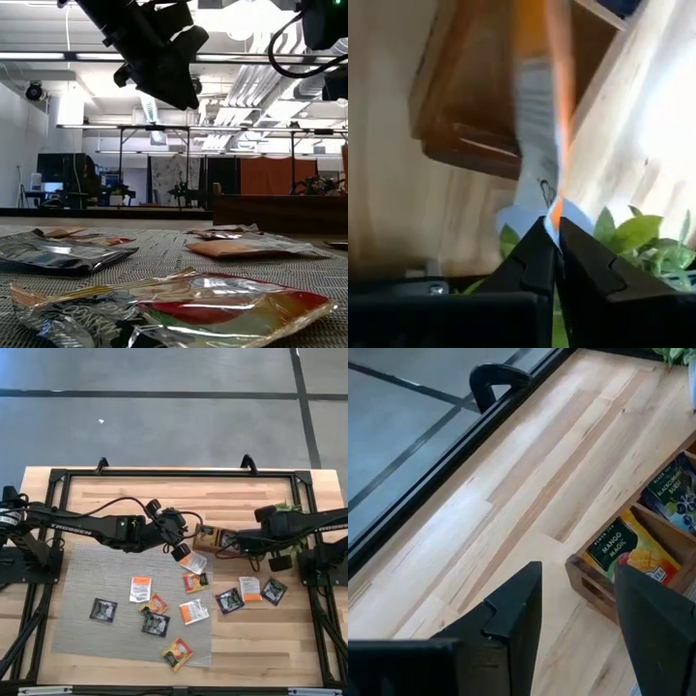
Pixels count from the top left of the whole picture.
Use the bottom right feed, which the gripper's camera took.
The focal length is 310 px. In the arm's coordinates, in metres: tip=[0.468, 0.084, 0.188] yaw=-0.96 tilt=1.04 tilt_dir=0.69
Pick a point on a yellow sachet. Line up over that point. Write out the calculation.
Yellow sachet: pixel (635, 550)
Where the gripper would land: (601, 689)
Error right in the image: about 0.039 m
Error up in the image: about 0.095 m
Image right, in the arm's axes = (cos(yaw), sin(yaw)) = (cos(-0.96), sin(-0.96)) = (0.574, -0.819)
Image up, in the arm's axes = (-sin(yaw), cos(yaw)) = (0.819, 0.574)
Move = error right * image right + error up * image up = 0.039 * (0.574, -0.819) + 0.095 * (0.819, 0.574) = (0.100, 0.023) m
New position = tip + move = (0.468, 0.084) + (0.100, 0.023) = (0.568, 0.107) m
Distance to move = sqrt(0.100^2 + 0.023^2) = 0.103 m
Lined up already (within 0.02 m)? 0.103 >= 0.02, so no
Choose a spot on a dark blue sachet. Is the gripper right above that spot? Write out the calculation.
Dark blue sachet: pixel (684, 493)
Where the gripper would land: (601, 689)
Error right in the image: about 0.091 m
Error up in the image: about 0.149 m
Image right, in the arm's axes = (cos(yaw), sin(yaw)) = (cos(-0.96), sin(-0.96)) = (0.574, -0.819)
Image up, in the arm's axes = (-sin(yaw), cos(yaw)) = (0.819, 0.574)
Move = error right * image right + error up * image up = 0.091 * (0.574, -0.819) + 0.149 * (0.819, 0.574) = (0.174, 0.011) m
New position = tip + move = (0.468, 0.084) + (0.174, 0.011) = (0.642, 0.095) m
Distance to move = sqrt(0.174^2 + 0.011^2) = 0.174 m
Lined up (within 0.02 m)? 0.174 >= 0.02, so no
